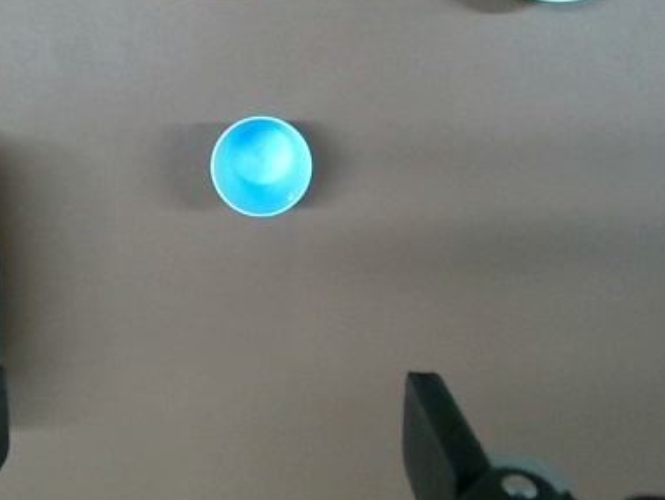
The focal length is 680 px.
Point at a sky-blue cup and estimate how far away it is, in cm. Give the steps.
Location: (261, 164)
Edge pixels: (211, 167), (310, 167)
Size in the image = 310 − 211 = 99 px
Physical size ≈ 8.2 cm
Depth = focal length × physical size ÷ size in the image = 680 × 8.2 ÷ 99 = 56.3 cm
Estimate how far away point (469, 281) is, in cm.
60.5
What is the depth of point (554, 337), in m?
0.608
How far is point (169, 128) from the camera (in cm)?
59.6
